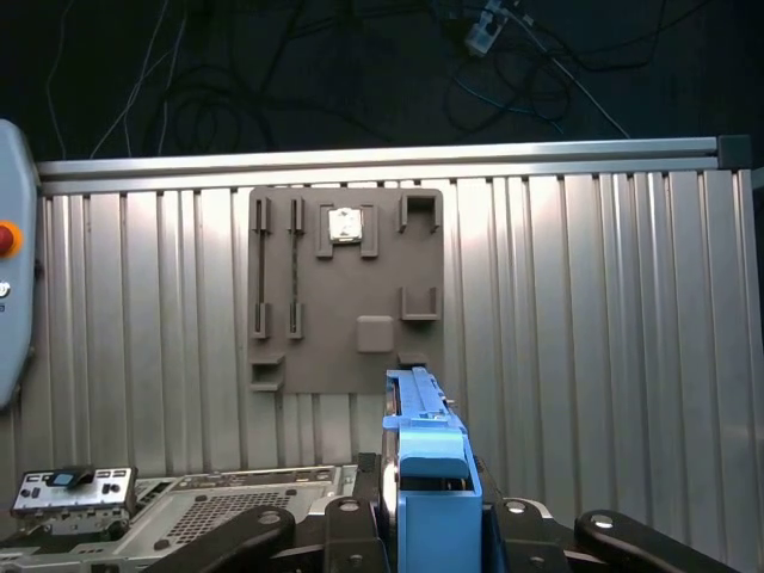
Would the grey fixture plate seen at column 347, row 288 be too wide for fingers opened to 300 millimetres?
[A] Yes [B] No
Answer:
[B]
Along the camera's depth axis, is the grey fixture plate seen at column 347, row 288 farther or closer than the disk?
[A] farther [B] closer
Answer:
[A]
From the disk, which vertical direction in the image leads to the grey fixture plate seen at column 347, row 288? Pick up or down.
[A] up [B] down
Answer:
[A]
